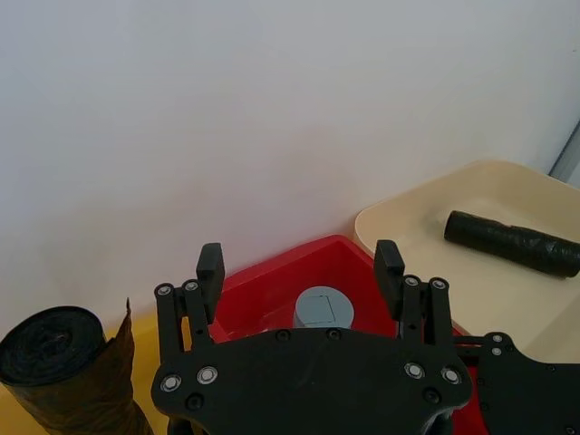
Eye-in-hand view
camera-to-point at <295, 403> distance (centimetres) ... 9.1
depth reading for the point at <154, 205> (centimetres) ... 26.8
straight-line distance the point at <288, 256> to the point at <539, 332> (centimetres) ... 29.7
